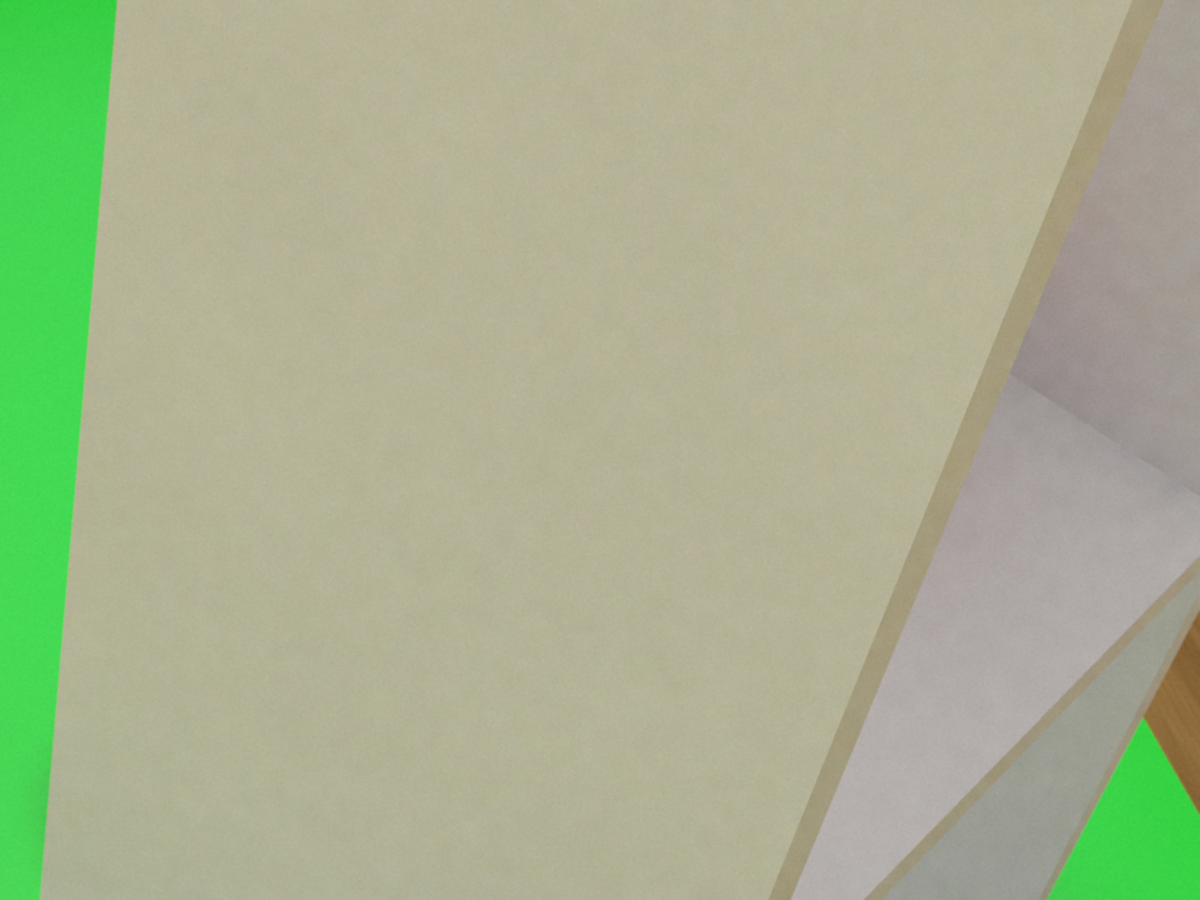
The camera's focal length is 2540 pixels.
> I want to know how far the surface at [1197, 634] is from the camera.
118.4 cm
> I want to know how far the surface at [1042, 598] is from the camera.
58.7 cm
> I want to know how far the surface at [969, 892] is from the camera.
74.1 cm
